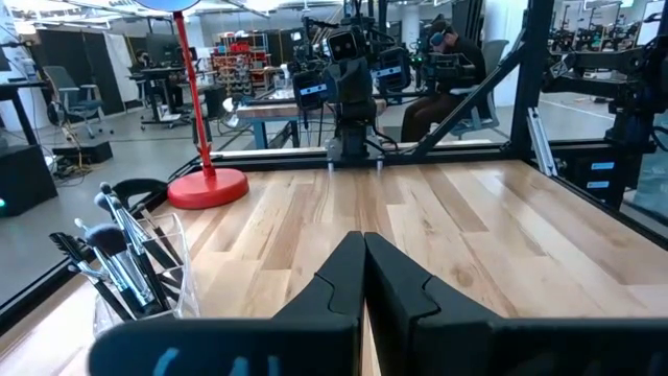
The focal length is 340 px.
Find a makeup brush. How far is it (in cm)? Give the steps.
Location: (105, 236)
Opposite edges: (98, 225), (167, 309)
Span in the image = √((167 - 98)² + (309 - 225)²) = 109 px
Real span ≈ 8.5 cm
Depth = focal length × real span / span in the image = 340 × 8.5 / 109 = 26.5 cm
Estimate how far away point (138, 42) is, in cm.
479.4
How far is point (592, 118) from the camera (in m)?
3.626
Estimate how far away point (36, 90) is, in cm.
375.1
